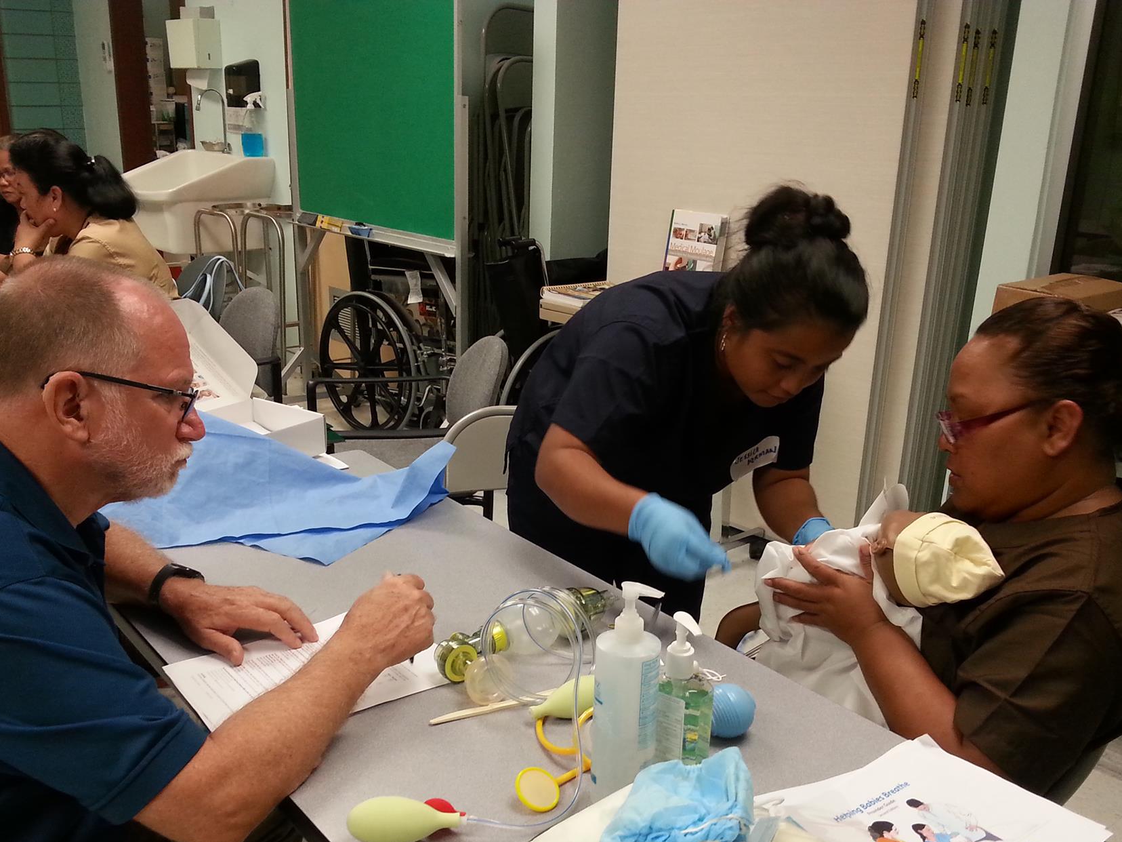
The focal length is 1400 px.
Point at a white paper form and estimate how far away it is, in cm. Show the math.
Pixel: (277, 668)
Edge pixels: (172, 682), (435, 668)
Apparent size = √((435 − 172)² + (682 − 668)²) = 263 px
True size ≈ 26.9 cm
Depth = focal length × true size ÷ apparent size = 1400 × 26.9 ÷ 263 = 143.2 cm
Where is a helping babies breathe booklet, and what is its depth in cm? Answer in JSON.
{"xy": [940, 837], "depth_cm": 119.3}
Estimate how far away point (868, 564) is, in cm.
151.9
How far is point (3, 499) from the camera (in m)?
1.21
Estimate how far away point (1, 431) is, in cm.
124.2
